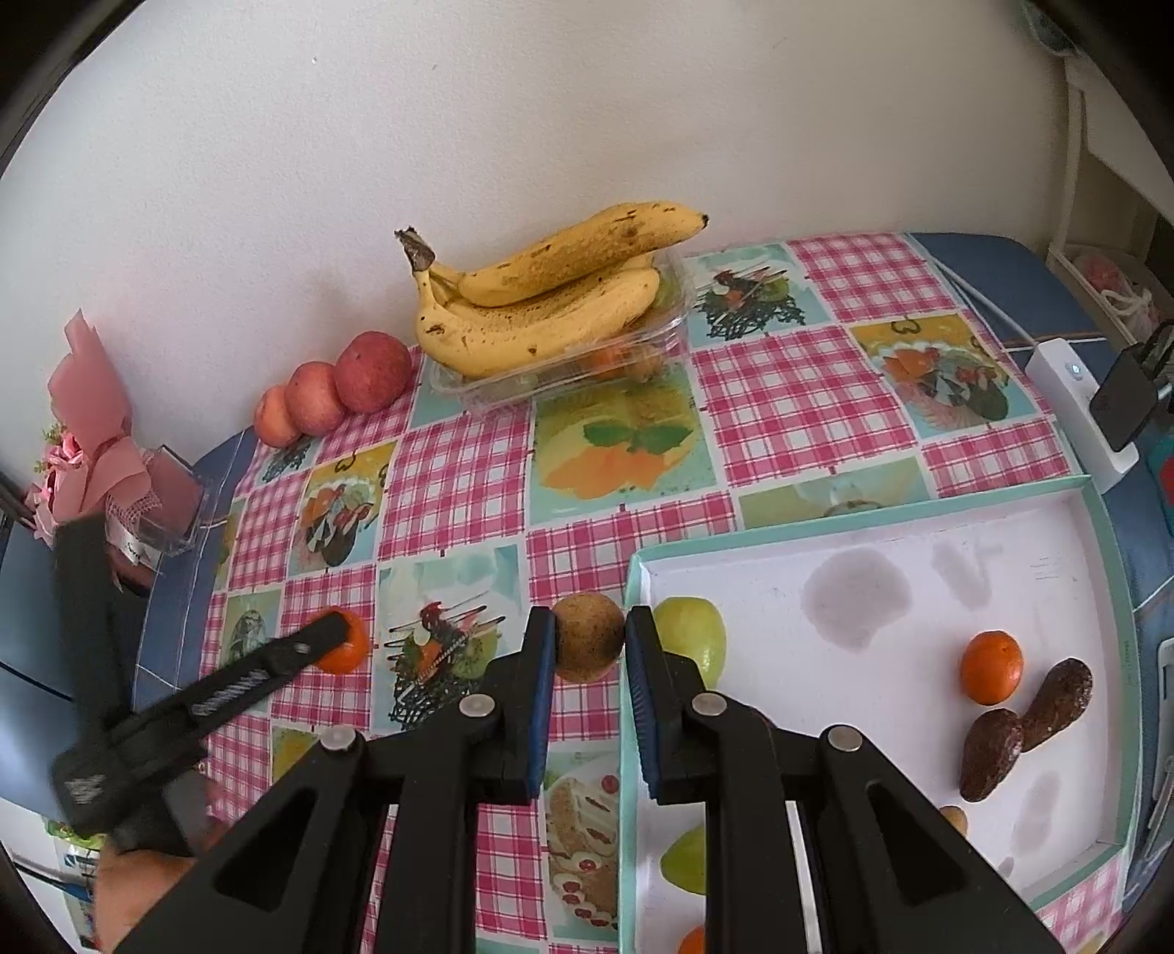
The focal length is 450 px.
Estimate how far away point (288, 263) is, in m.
0.335
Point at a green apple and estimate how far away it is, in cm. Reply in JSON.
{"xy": [693, 637], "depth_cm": 17.9}
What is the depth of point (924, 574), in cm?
18.2
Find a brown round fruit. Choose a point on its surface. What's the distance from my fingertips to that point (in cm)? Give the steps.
Where the fingertips would meet: at (588, 628), depth ≈ 12.9 cm
Brown round fruit: at (587, 635), depth ≈ 12.2 cm
Forward = object depth − fingertip depth = 12.2 − 12.9 = -0.7 cm
Right of the fingertips ≈ 0.0 cm
Down from the fingertips ≈ 0.0 cm
Straight-line distance = √(forward² + right² + down²) = √((-0.7)² + 0.0² + 0.0²) = 0.7 cm
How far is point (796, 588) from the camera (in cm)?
20.5
